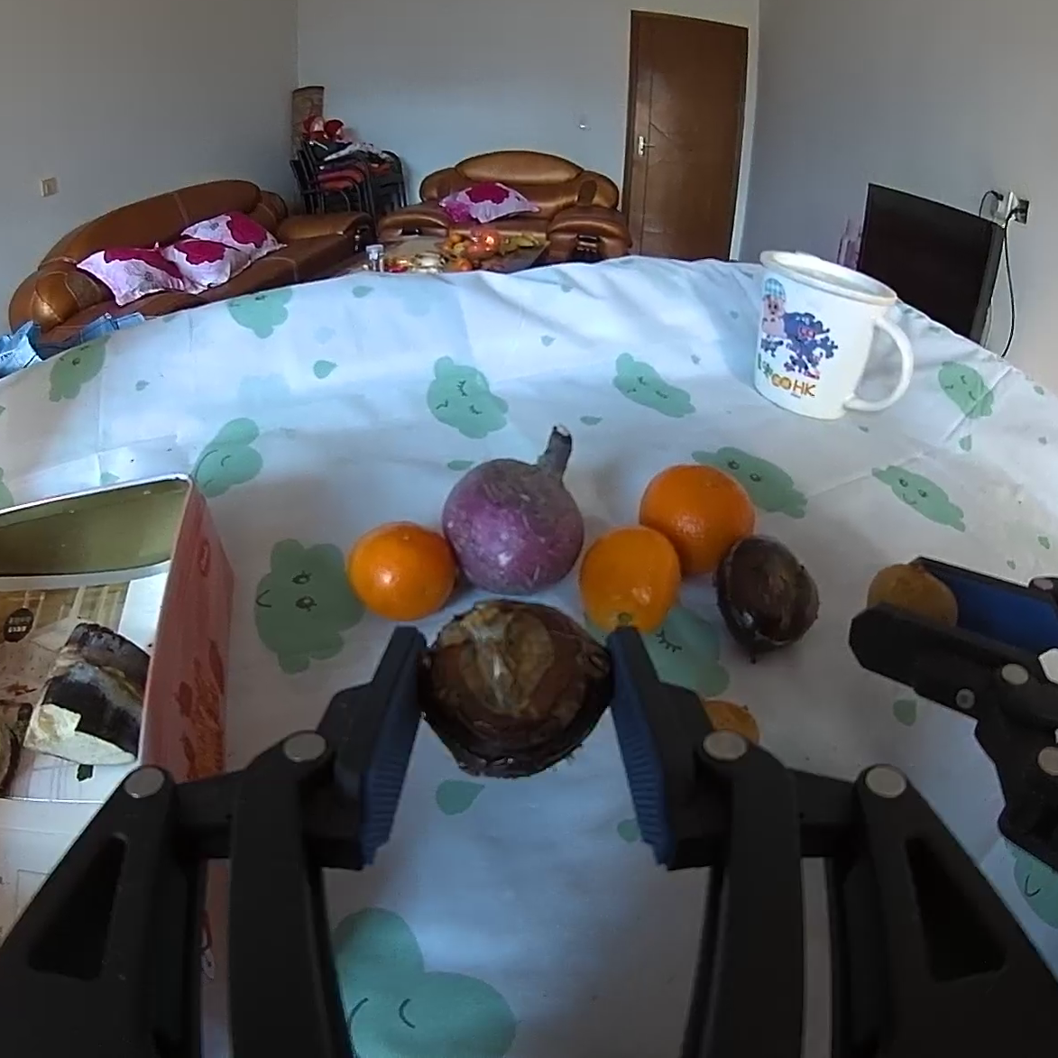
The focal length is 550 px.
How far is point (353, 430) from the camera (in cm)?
29.6
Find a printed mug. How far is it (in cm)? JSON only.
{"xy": [824, 310], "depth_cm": 28.6}
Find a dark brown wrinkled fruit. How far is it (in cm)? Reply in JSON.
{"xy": [513, 681], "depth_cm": 10.1}
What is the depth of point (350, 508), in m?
0.24
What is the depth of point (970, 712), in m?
0.09
